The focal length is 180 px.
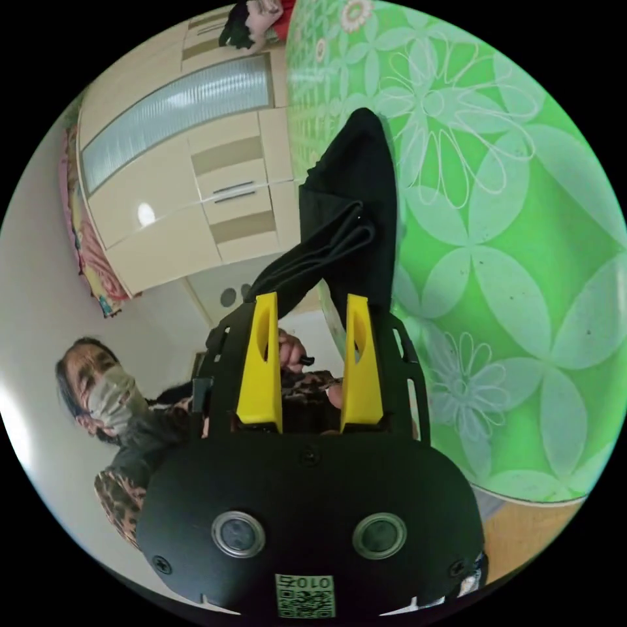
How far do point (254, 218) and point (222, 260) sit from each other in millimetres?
381

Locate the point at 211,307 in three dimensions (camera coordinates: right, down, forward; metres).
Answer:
(-1.430, -0.167, 2.275)

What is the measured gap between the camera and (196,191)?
2.556 feet

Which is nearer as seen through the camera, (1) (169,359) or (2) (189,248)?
(2) (189,248)

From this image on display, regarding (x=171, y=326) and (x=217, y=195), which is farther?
(x=171, y=326)

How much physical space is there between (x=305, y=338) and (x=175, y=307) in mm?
1886

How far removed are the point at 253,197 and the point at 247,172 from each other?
0.528ft

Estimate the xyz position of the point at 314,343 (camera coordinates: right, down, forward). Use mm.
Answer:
(-9, 312, 2385)

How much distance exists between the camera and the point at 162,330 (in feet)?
7.415

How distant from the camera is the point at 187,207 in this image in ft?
2.718

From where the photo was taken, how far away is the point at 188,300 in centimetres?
207.6

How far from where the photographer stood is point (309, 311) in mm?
2702

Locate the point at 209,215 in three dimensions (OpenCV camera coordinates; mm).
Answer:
(-656, -644, 913)

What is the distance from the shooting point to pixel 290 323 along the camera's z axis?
262.4 cm

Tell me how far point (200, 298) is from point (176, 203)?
61.33 inches

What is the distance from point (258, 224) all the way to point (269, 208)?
128 millimetres

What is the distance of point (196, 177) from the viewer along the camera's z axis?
724 mm

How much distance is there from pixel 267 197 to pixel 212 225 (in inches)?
15.29

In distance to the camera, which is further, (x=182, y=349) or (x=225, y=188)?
(x=182, y=349)

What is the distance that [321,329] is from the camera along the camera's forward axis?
8.191 feet

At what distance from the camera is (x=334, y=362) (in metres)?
2.180
